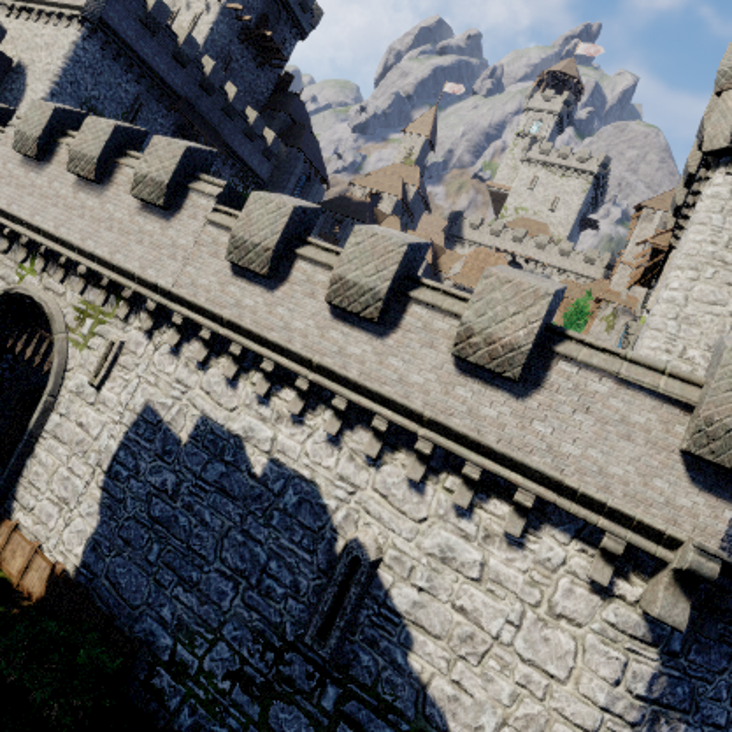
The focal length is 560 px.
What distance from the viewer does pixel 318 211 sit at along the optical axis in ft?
44.8

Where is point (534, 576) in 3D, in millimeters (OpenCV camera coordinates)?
(2930, 3664, 10839)

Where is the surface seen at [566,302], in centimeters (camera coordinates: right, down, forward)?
(1833, -616, 5386)

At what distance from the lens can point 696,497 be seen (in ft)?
32.6

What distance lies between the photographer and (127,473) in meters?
14.0

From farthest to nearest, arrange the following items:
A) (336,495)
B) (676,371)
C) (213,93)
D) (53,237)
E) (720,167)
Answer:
1. (213,93)
2. (720,167)
3. (53,237)
4. (336,495)
5. (676,371)

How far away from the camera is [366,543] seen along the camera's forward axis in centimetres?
1173

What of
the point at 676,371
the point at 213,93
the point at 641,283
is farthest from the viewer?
the point at 213,93

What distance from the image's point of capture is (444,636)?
36.5 feet

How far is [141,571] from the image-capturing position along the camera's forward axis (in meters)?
13.4

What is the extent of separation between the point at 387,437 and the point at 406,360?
1687 millimetres

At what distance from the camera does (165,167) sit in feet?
46.5

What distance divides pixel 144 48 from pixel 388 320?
2955 cm

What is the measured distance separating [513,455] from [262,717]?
23.8ft

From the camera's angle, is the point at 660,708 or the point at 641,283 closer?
the point at 660,708

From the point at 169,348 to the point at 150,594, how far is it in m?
5.80

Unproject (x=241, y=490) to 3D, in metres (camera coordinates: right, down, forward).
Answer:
(-2.87, 2.77, 12.92)

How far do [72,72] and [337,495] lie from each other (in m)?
29.3

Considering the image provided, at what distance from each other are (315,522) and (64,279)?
1054 cm

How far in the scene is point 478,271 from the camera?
60107mm

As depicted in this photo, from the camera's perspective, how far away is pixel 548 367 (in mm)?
10880

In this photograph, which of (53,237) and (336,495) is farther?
(53,237)
